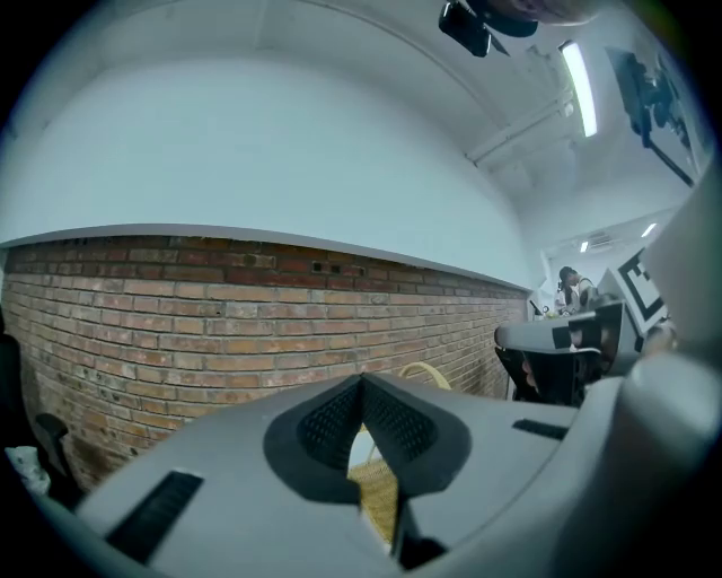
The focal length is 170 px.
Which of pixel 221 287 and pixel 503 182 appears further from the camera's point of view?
pixel 503 182

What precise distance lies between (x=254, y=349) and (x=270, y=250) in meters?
0.348

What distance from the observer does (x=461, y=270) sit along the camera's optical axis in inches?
35.83

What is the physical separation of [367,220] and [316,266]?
0.259 metres

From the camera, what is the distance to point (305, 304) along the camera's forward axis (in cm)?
60.0

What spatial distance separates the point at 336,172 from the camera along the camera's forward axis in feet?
1.884

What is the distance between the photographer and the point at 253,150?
43.3cm

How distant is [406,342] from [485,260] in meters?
0.892

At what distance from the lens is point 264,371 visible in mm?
498

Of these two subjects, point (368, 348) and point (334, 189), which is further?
point (368, 348)

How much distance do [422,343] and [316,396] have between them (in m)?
0.866

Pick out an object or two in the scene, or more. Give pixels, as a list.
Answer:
- basket [378,497]

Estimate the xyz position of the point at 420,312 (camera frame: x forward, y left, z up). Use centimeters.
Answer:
(86.0, -32.2, -11.2)

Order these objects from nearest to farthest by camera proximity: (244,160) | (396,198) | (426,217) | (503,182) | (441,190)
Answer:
(244,160)
(396,198)
(426,217)
(441,190)
(503,182)

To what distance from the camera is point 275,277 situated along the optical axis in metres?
0.563

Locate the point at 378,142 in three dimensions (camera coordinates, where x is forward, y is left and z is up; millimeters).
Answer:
(721, -103, 774)

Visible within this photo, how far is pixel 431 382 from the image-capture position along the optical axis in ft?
2.724

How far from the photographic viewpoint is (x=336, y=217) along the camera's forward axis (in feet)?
1.800
